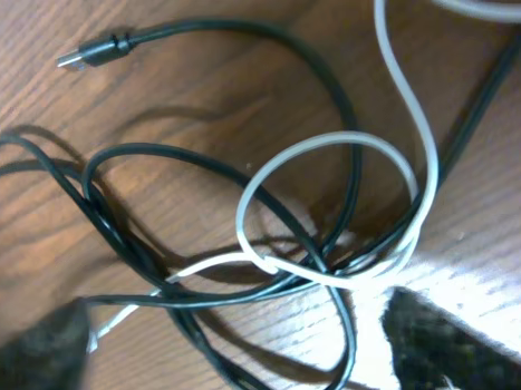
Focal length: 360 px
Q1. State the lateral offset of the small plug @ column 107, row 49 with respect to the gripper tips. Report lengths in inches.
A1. 2.3 inches to the left

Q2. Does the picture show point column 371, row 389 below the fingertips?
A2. yes

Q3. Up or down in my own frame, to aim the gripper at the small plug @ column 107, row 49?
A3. up

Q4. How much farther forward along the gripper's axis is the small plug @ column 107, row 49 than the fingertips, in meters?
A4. 0.113 meters

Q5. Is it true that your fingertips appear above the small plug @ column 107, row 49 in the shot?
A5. no

